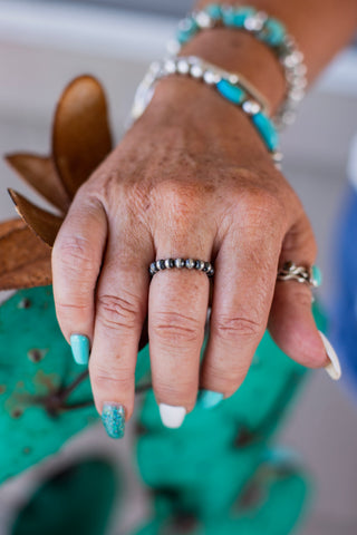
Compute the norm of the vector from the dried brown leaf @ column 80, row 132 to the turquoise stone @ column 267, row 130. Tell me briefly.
It's about 78 mm.
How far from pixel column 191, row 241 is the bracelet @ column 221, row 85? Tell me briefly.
I'd say 95 mm.
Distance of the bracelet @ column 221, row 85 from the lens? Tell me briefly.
I'd say 393 mm.
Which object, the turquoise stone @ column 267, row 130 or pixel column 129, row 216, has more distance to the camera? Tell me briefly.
That's the turquoise stone @ column 267, row 130.
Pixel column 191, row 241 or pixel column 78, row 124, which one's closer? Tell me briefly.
Pixel column 191, row 241, it seems.
